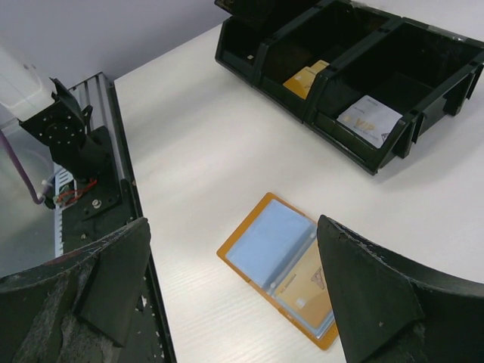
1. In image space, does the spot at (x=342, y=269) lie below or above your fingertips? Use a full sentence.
The spot at (x=342, y=269) appears below the fingertips in the picture.
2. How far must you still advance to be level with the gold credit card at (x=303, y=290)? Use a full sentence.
The forward offset of the gold credit card at (x=303, y=290) from the gripper's fingertips along the tool axis is 1.2 in.
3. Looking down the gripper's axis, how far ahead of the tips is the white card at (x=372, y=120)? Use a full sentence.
The approach-axis offset between the TCP and the white card at (x=372, y=120) is 9.4 in.
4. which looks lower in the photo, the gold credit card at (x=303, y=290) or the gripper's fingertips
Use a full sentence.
In the photo, the gold credit card at (x=303, y=290) appears lower than the gripper's fingertips.
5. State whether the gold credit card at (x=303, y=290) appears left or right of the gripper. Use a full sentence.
To center on the gold credit card at (x=303, y=290), the arm must translate right.
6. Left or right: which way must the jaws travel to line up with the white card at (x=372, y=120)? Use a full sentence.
To bring the tool in line with the white card at (x=372, y=120), nudge it right.
